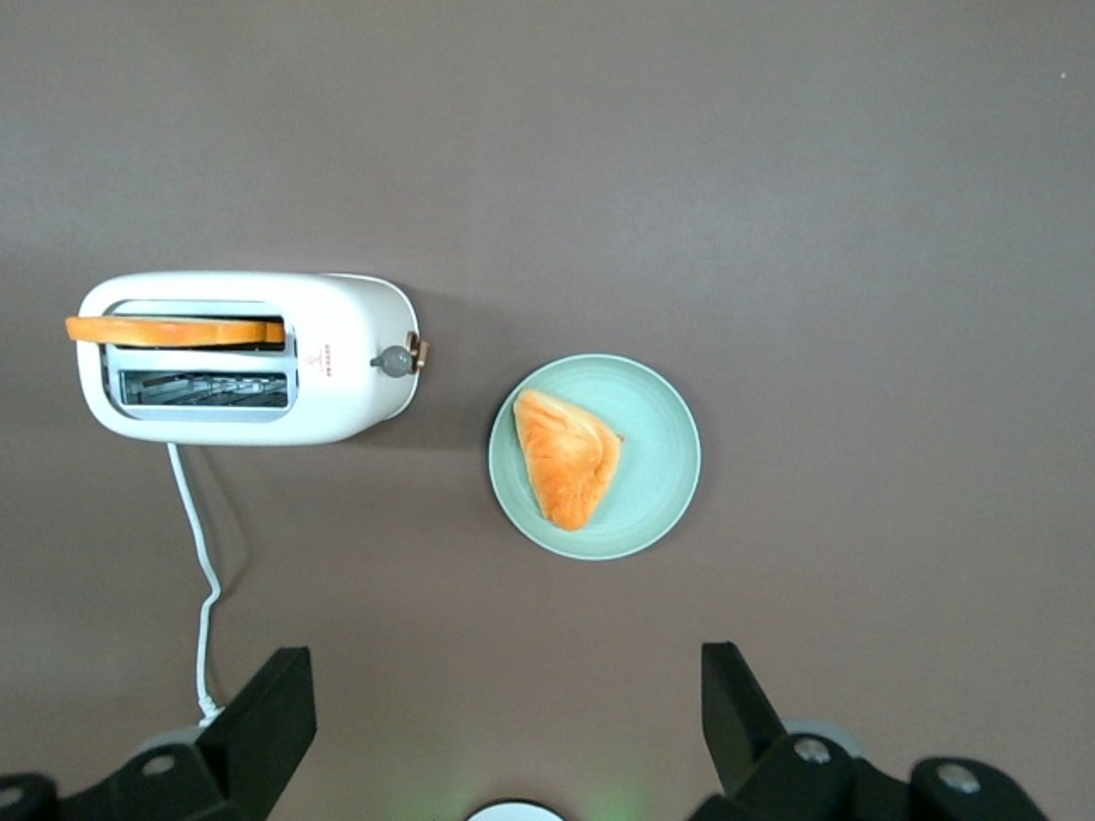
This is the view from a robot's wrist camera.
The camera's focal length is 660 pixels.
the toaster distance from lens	49.4 cm.
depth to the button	50.5 cm.
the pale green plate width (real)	20.4 cm.
